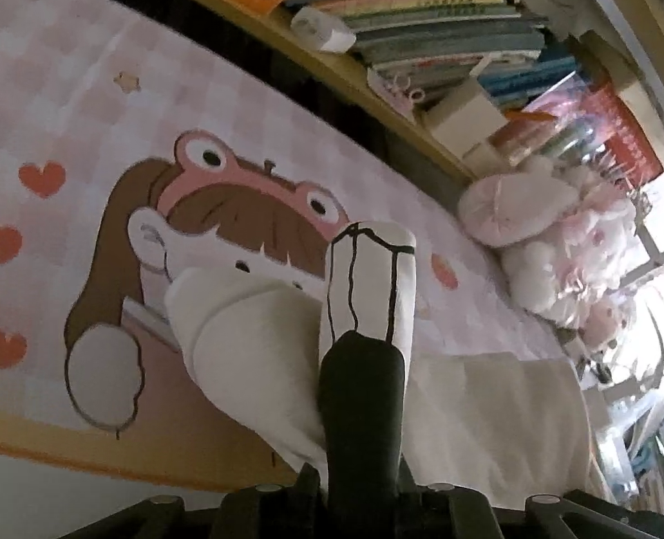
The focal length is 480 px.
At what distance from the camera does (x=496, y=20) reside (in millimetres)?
437

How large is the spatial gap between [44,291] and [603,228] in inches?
20.05

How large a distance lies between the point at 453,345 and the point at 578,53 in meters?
0.475

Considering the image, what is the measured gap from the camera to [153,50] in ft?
1.030

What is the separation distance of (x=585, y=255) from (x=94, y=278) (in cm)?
47.3

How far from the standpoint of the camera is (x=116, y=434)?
0.529ft

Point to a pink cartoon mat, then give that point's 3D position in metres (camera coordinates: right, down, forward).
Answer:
(37,119), at (-0.156, -0.086, 0.213)

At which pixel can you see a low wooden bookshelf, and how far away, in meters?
(328, 67), 0.409 meters

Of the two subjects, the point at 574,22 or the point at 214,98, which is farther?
the point at 574,22

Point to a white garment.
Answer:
(494, 415)

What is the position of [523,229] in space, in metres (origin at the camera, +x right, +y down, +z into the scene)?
(0.202, -0.047, 0.483)

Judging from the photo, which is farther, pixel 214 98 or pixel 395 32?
pixel 395 32

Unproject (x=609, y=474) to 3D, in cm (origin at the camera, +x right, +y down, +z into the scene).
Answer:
(33.4, 23.5, 46.6)

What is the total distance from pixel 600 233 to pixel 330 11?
364 millimetres

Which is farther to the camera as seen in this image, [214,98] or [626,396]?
[626,396]

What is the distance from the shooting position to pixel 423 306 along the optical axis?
36.3cm

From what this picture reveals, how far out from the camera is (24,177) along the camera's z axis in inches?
7.54

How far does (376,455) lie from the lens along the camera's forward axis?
10.0cm

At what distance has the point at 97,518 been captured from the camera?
13.7cm

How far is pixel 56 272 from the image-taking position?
18.1 centimetres
